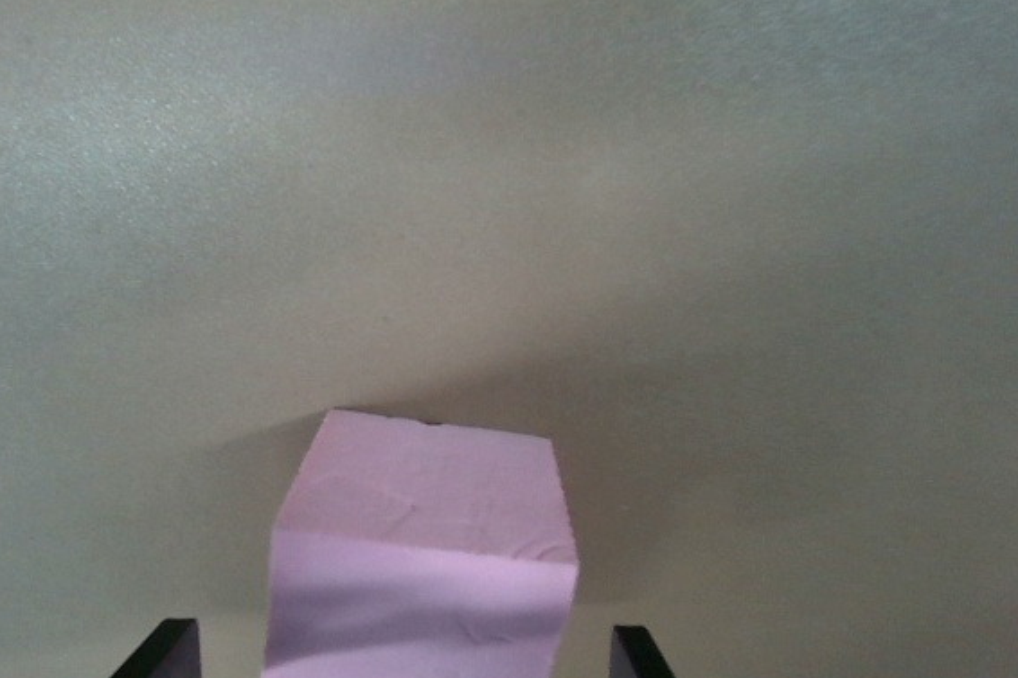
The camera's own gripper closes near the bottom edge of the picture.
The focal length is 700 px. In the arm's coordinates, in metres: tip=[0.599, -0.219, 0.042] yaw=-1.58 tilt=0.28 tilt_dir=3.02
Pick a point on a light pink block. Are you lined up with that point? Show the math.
Light pink block: at (419, 587)
Where the gripper would land: (406, 659)
Error right in the picture ≈ 0.005 m
Error up in the picture ≈ 0.028 m
Picture right, in the arm's axes = (cos(yaw), sin(yaw)) = (cos(-1.58), sin(-1.58)) = (-0.009, -1.000)
Picture up, in the arm's axes = (-sin(yaw), cos(yaw)) = (1.000, -0.009)
Move = error right × picture right + error up × picture up = 0.005 × (-0.009, -1.000) + 0.028 × (1.000, -0.009) = (0.028, -0.005) m
Target = tip + move = (0.599, -0.219) + (0.028, -0.005) = (0.627, -0.224) m
Distance to move = √(0.028² + (-0.005)²) = 0.028 m
Lined up (within 0.02 m)? 0.028 ≥ 0.02, so no
